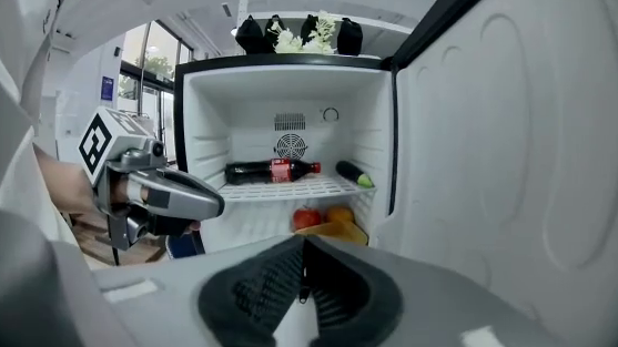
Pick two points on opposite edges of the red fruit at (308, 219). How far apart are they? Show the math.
True size ≈ 8.2 cm
Endpoints: (292, 219), (321, 219)
Size in pixels = 321 - 292 = 29 px
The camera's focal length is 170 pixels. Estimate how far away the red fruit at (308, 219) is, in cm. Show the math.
Depth = focal length · true size / size in pixels = 170 · 8.2 / 29 = 48.1 cm
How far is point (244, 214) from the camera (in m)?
0.49
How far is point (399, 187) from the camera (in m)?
0.24
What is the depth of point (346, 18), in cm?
89.1
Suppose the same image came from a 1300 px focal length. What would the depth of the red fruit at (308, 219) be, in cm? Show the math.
Depth = focal length · true size / size in pixels = 1300 · 8.2 / 29 = 367.6 cm
